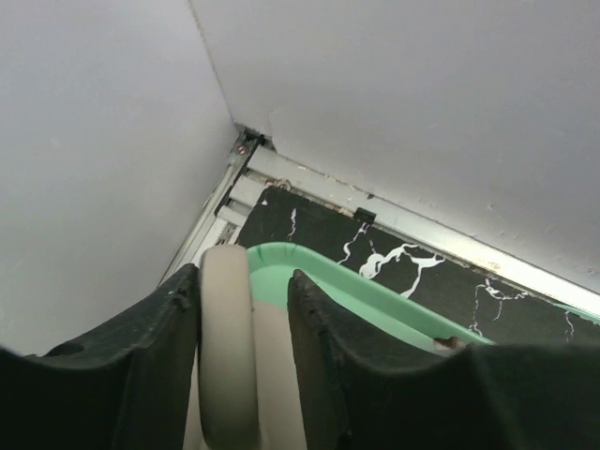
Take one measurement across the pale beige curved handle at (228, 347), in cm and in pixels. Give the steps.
True span ≈ 1.5 cm
Edges: (200, 350), (254, 346)
Span in the image = √((254 − 200)² + (350 − 346)²) = 54 px
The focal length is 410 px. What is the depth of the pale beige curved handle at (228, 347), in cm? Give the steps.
Depth = focal length × true span ÷ span in the image = 410 × 1.5 ÷ 54 = 11.4 cm
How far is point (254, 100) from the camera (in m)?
0.281
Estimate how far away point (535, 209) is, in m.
0.223
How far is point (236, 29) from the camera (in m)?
0.224
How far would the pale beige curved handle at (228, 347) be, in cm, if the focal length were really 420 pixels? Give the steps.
Depth = focal length × true span ÷ span in the image = 420 × 1.5 ÷ 54 = 11.7 cm
